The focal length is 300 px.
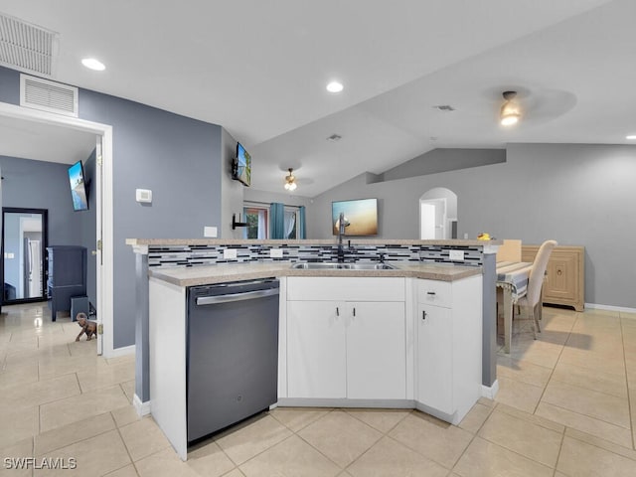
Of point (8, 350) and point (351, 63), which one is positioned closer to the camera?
point (351, 63)

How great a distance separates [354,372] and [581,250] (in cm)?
443

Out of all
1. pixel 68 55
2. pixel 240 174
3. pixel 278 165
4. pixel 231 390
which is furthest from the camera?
pixel 278 165

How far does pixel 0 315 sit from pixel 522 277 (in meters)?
6.46

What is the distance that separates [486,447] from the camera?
5.00 ft

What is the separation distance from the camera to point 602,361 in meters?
2.59

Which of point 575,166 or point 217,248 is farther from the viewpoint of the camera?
point 575,166

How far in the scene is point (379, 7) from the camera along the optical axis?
68.7 inches

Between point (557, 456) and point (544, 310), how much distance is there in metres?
3.69

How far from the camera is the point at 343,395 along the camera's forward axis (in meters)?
1.81

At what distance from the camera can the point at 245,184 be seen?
4.06 meters

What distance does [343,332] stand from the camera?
1.80 meters

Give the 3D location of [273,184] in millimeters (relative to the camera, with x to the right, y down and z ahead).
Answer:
(-1033, -1265, 7047)

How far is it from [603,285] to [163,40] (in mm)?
6016

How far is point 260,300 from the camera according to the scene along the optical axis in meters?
1.70

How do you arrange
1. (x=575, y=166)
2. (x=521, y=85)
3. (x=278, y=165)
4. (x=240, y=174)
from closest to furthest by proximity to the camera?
(x=521, y=85)
(x=240, y=174)
(x=575, y=166)
(x=278, y=165)

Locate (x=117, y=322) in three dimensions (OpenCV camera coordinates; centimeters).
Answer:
(-184, 77, 278)

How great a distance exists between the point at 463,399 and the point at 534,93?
3100mm

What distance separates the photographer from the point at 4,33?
1.91m

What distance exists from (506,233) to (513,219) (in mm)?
257

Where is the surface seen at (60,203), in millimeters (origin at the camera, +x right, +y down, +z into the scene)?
(-4339, -594, 5078)

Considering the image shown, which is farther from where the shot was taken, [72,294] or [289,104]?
[72,294]

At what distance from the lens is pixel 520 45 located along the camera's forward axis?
2.35 m
